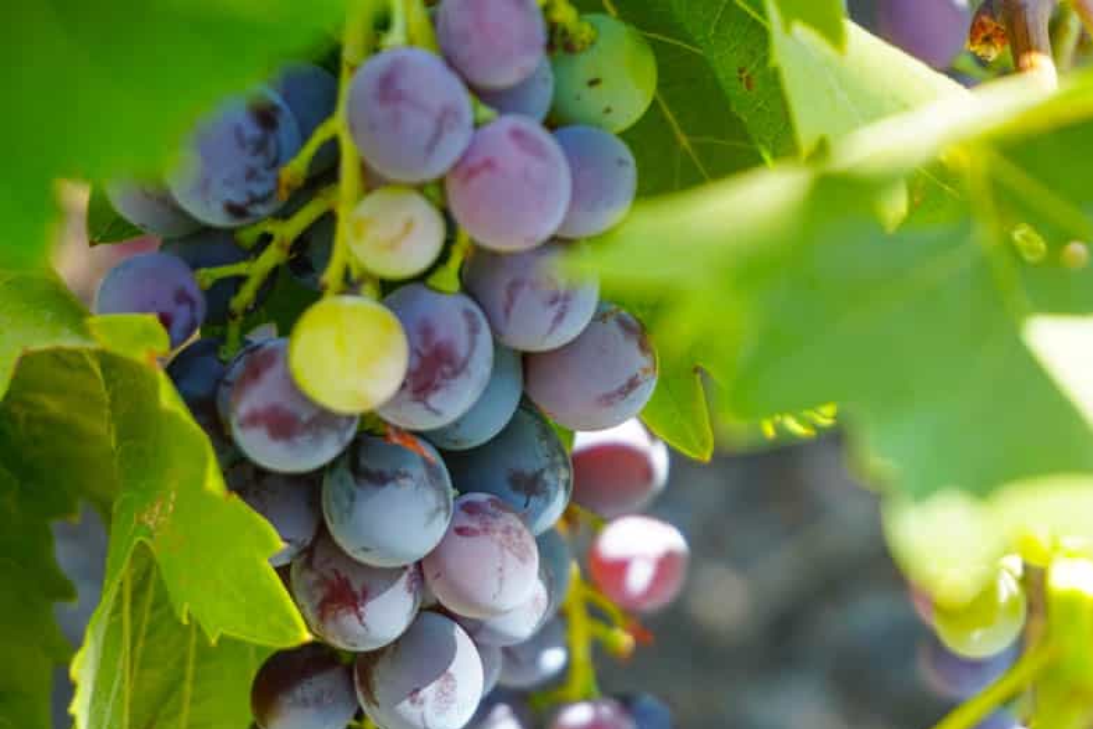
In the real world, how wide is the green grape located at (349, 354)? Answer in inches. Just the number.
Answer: 0.6
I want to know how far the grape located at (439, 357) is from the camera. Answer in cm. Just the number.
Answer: 28.8
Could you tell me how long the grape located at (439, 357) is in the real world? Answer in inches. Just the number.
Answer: 0.6
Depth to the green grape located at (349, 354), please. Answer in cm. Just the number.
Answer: 28.0
